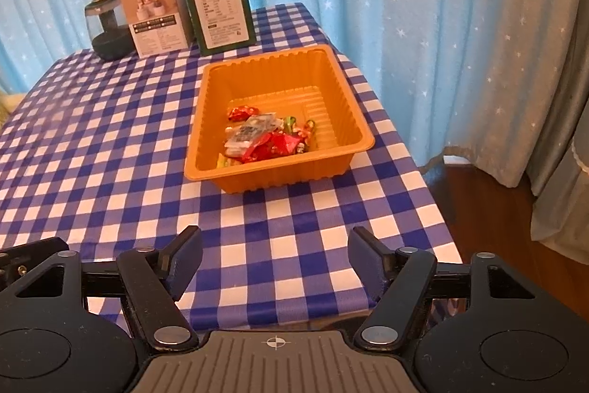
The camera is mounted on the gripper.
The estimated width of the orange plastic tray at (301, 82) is 9 inches.
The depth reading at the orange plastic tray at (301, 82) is 24 inches.
